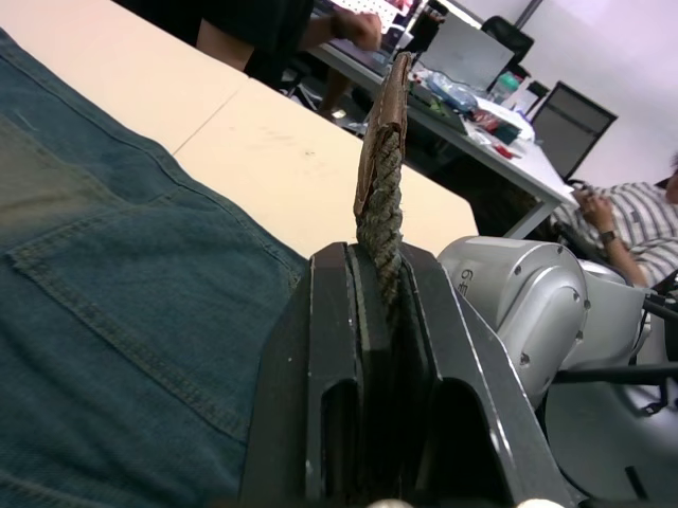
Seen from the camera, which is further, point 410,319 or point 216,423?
point 216,423

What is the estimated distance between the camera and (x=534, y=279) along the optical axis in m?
0.167

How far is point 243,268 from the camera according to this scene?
0.319 meters

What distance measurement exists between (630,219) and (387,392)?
187.2cm

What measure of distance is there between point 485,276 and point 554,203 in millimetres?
1386

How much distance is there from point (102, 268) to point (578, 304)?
26.2cm

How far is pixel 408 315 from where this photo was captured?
6.7cm

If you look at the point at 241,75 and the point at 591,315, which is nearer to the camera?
the point at 591,315

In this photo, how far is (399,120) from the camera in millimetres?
85

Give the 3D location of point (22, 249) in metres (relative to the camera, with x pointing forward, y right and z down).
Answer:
(0.241, -0.183, -0.003)

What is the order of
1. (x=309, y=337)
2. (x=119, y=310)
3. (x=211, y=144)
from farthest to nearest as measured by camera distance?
(x=211, y=144)
(x=119, y=310)
(x=309, y=337)

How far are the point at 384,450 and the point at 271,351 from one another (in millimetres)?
24

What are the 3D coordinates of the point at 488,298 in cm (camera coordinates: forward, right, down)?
(16.7, 6.0, 1.8)

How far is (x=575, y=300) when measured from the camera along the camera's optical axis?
17.5 centimetres

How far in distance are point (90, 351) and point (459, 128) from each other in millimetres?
1384

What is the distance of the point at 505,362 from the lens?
0.062 meters

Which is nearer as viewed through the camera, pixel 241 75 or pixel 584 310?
pixel 584 310

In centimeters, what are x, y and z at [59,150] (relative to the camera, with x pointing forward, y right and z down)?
(33.5, -22.5, -8.3)

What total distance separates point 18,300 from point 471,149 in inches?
53.59

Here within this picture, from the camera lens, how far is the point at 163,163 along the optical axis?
0.375 metres

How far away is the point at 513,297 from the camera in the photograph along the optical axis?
16.6 centimetres

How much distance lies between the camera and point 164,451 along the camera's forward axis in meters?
0.211

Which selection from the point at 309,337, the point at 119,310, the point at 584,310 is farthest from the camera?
the point at 119,310
